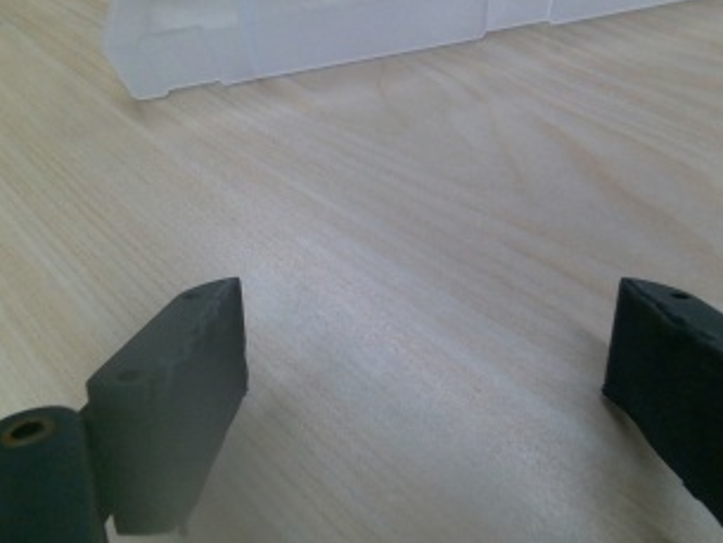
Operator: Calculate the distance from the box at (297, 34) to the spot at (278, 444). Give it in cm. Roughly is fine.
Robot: 12
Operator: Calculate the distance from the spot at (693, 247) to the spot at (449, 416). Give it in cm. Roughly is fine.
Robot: 7
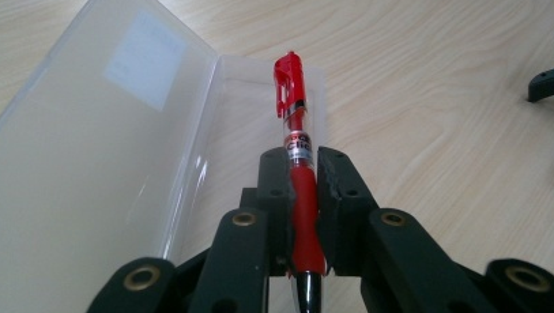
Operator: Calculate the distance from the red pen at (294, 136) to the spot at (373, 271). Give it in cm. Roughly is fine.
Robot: 6
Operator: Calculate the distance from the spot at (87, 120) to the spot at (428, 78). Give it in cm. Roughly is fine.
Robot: 24
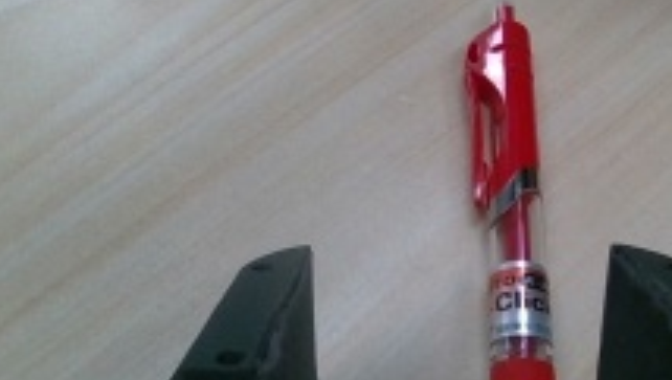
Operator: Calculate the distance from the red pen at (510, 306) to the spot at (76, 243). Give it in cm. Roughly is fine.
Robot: 9
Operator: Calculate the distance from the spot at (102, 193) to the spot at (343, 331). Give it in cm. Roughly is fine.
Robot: 6
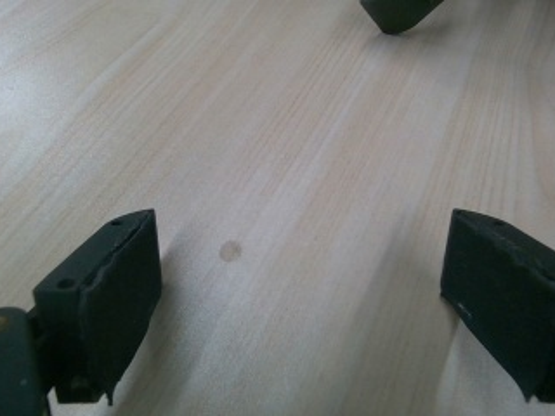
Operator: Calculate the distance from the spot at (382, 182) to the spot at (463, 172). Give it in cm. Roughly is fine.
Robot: 3
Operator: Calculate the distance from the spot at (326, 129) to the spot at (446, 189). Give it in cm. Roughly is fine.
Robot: 4
